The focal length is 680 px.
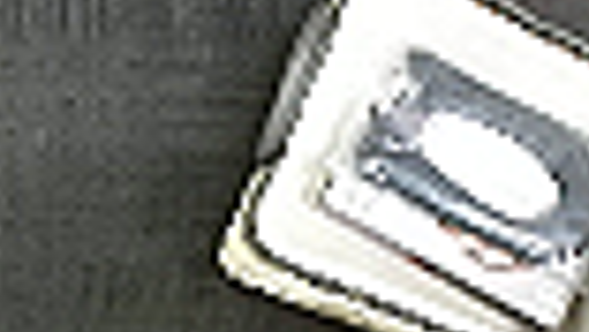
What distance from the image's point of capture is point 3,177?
65.0cm

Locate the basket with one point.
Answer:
(283, 237)

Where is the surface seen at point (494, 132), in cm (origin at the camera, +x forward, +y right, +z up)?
(66.3, 20.0, 3.5)

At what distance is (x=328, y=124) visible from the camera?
0.626 metres

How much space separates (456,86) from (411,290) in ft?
0.674

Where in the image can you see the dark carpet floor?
(18,245)

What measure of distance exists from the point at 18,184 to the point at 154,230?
0.394ft

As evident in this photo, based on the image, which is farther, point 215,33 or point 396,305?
point 215,33

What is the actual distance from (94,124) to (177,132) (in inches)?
2.87

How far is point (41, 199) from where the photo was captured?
64.9 centimetres

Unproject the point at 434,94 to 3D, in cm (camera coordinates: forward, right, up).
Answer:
(65.1, 13.5, 7.0)

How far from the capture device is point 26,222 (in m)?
0.643

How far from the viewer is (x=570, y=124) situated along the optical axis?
2.180ft

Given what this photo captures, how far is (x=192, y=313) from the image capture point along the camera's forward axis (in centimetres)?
64.3

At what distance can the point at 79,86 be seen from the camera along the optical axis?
681 millimetres

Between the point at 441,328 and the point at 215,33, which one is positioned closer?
the point at 441,328

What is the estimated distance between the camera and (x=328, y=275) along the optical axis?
0.500 m

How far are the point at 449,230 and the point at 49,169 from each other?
369 mm
